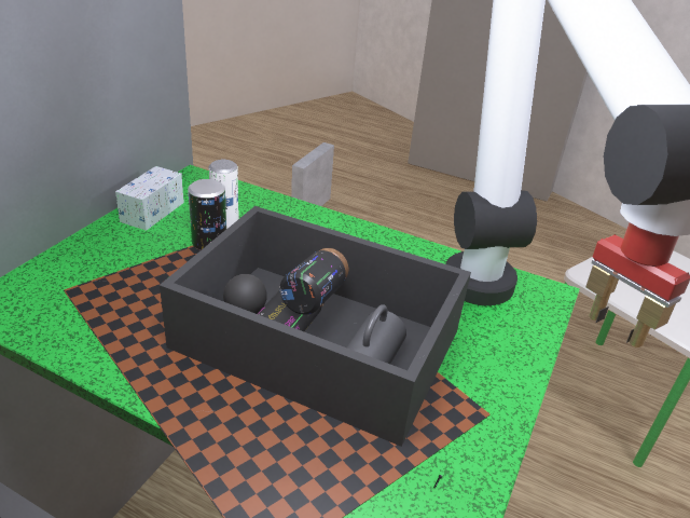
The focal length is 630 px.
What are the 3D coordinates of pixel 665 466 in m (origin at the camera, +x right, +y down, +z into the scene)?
(0.952, 0.617, 1.922)

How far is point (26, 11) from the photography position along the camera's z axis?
94.3 cm

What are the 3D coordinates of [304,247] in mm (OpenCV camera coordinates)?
(-68, -19, 1057)

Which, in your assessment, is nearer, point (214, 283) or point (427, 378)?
point (427, 378)

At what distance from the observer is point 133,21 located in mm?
1148

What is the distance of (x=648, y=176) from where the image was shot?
1.962 ft

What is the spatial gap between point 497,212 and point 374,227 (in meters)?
0.32

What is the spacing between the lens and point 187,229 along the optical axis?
48.07 inches

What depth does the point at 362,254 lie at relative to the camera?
3.322 ft

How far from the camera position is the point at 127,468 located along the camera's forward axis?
161.3 cm

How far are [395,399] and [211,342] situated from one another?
0.28m

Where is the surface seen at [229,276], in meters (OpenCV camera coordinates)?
(-0.192, 0.030, 1.034)

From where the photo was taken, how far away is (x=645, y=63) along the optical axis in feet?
2.15

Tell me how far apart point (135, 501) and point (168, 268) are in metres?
0.88

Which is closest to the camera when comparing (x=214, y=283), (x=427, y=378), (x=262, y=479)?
(x=262, y=479)

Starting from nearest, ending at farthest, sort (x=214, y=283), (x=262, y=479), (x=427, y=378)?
(x=262, y=479)
(x=427, y=378)
(x=214, y=283)

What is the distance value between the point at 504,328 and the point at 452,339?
10.6 cm

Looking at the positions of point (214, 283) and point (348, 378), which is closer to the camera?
point (348, 378)

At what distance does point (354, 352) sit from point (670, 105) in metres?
0.44

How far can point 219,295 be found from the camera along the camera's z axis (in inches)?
40.22

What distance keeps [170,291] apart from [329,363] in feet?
0.82

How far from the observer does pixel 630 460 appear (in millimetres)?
1930
